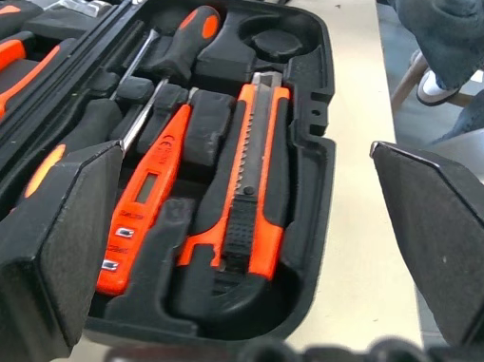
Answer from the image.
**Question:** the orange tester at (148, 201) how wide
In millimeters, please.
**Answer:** Something like 19 millimeters.

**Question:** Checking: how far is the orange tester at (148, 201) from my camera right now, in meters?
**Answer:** It's about 0.164 meters away.

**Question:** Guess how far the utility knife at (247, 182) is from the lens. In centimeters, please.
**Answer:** Approximately 17.1 centimeters.

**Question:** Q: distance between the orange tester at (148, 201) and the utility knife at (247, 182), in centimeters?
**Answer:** 4.5 centimeters or so.

